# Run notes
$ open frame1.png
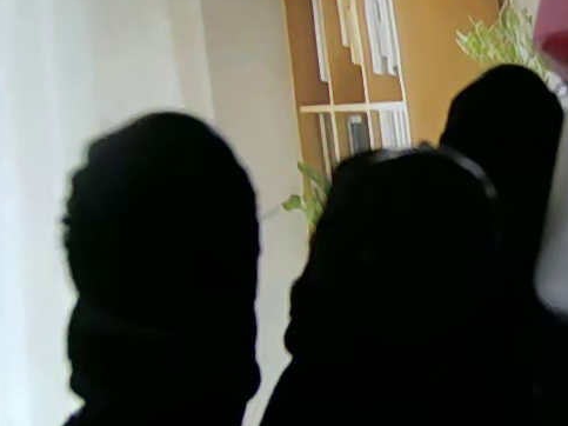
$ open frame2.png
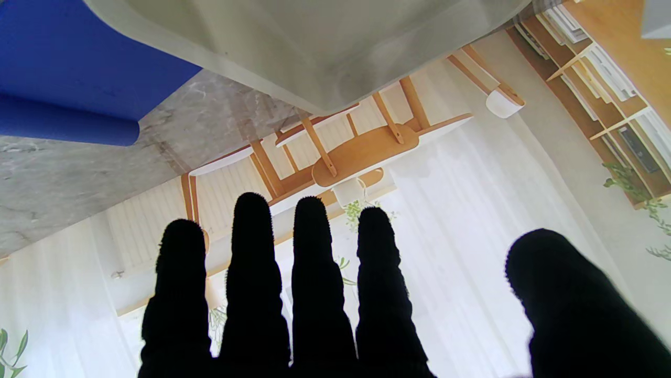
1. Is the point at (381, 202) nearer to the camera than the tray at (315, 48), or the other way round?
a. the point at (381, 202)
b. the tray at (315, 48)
b.
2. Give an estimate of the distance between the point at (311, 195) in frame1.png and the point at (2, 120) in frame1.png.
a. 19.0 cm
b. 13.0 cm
a.
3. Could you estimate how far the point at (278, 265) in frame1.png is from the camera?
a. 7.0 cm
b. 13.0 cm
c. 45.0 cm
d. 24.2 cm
c.
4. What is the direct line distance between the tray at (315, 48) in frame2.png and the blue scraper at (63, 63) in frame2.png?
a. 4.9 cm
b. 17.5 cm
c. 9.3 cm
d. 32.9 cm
b.
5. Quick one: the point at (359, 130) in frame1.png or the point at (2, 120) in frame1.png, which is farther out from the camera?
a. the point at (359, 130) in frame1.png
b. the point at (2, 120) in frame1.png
a.
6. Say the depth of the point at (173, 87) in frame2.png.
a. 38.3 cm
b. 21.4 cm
b.
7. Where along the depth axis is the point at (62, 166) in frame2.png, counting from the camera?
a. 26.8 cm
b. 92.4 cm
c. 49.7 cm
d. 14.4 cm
a.
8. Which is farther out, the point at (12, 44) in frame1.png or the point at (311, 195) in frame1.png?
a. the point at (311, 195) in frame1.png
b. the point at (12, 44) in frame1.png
a.
